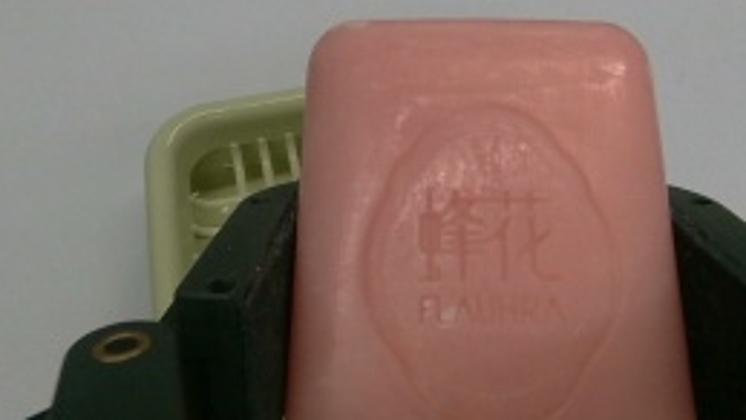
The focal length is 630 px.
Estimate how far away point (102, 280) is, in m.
0.197
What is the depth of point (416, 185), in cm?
8.0
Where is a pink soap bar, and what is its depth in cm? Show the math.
Pixel: (493, 409)
Endpoints: (298, 279), (675, 279)
Apparent size = 675 - 298 = 377 px
Real size: about 4.8 cm
Depth = focal length * real size / apparent size = 630 * 4.8 / 377 = 8.0 cm
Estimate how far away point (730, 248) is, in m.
0.077
